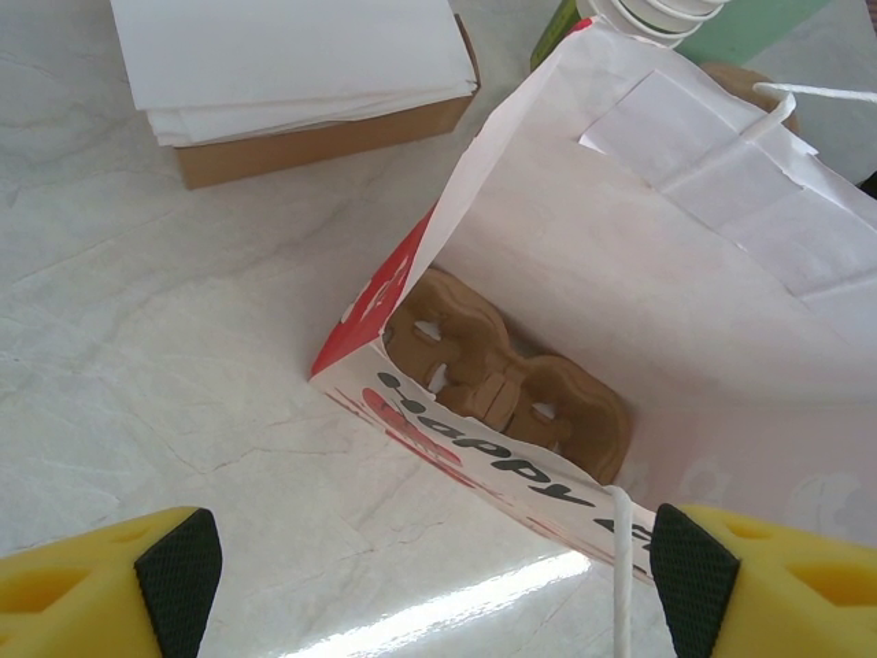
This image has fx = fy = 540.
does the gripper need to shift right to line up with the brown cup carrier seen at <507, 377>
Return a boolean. true
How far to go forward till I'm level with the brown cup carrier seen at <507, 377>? Roughly 24.3cm ahead of the tips.
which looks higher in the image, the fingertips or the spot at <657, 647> In the image, the fingertips appear higher than the spot at <657, 647>.
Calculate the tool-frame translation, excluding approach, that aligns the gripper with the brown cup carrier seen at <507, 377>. You'd move 5.1cm to the right and 11.4cm down.
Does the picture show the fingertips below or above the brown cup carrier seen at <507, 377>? The fingertips appear below the brown cup carrier seen at <507, 377> in the picture.
